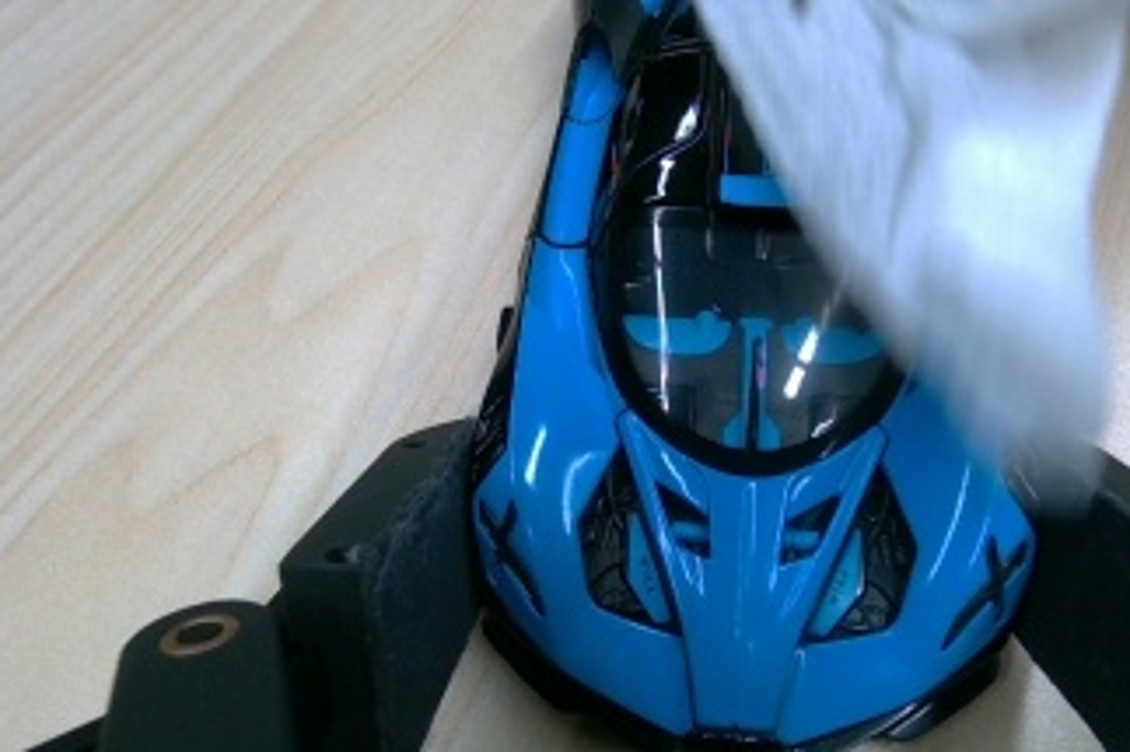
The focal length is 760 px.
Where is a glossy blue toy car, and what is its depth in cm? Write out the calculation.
Location: (757, 547)
Edges: (481, 544), (847, 304)
Size in pixels = sqrt((847 - 481)^2 + (544 - 304)^2) = 438 px
Physical size ≈ 4.7 cm
Distance from the camera = focal length * physical size / size in pixels = 760 * 4.7 / 438 = 8.2 cm
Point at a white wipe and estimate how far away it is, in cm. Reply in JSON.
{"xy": [928, 103], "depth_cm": 7.6}
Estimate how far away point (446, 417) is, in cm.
11.9
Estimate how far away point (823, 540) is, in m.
0.08
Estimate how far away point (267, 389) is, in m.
0.12
